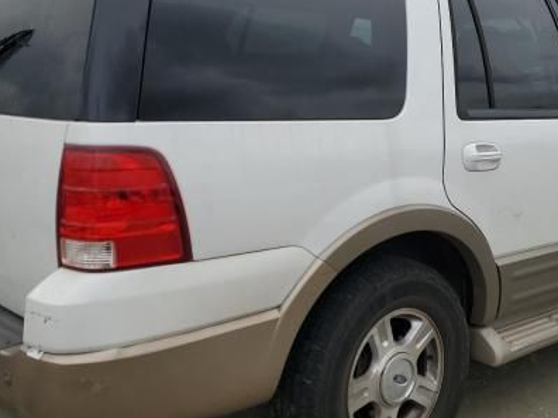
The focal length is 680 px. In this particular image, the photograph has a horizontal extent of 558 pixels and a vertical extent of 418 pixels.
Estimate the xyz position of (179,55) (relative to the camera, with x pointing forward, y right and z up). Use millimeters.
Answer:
(1874, -274, 426)

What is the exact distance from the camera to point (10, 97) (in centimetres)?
207

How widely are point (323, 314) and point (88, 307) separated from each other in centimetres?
79

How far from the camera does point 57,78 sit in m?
1.91

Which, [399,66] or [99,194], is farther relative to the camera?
[399,66]

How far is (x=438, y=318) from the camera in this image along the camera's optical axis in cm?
248

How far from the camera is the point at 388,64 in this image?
233cm

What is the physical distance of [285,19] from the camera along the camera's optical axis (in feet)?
6.91

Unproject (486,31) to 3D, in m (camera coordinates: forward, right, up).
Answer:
(2.70, 0.85, 0.73)

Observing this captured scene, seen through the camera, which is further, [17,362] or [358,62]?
[358,62]

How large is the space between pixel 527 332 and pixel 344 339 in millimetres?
1067

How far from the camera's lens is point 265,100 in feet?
6.62

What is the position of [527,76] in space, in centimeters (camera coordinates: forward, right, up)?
(284, 107, 57)

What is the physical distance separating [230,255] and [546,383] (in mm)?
2111

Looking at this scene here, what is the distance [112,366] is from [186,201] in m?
0.47

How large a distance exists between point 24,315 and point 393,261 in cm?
121

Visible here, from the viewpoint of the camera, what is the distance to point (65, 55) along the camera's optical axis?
1.90 m

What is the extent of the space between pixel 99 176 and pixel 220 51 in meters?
0.51

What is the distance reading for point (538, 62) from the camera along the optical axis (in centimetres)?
292

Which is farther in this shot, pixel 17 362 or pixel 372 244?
pixel 372 244

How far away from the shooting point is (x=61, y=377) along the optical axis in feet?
5.83
